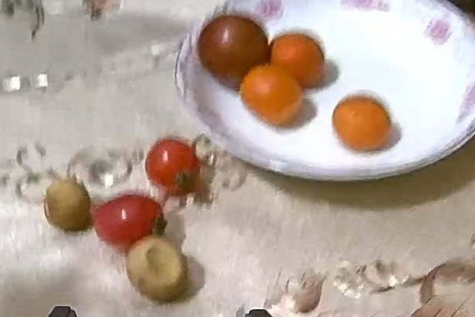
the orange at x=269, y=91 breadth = 3.4 cm.
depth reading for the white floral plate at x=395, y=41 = 33.5 cm.
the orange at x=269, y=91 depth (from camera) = 30.0 cm.
